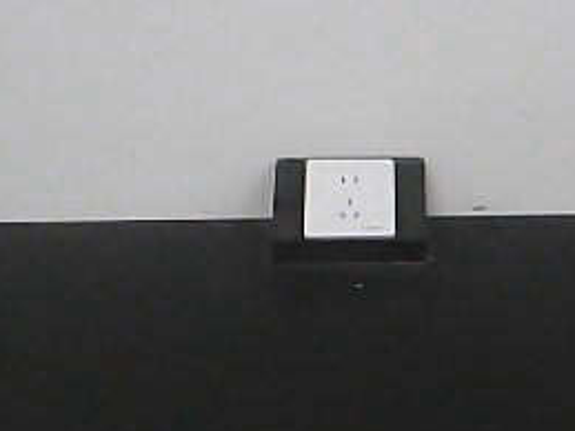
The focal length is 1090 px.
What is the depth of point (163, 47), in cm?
102.6
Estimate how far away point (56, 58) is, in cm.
103.2
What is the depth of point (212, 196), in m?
1.095
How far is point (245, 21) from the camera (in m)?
1.022
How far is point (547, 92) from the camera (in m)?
1.061
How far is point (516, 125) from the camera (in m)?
1.076
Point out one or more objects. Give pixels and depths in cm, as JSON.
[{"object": "black socket housing box", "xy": [356, 209], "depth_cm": 103.7}]
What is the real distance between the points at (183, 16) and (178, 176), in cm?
16.4
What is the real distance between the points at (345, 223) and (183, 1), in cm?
25.4
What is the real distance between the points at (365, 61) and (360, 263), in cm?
19.3
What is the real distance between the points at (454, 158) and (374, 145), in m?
0.081
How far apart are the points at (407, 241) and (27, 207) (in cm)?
39.0
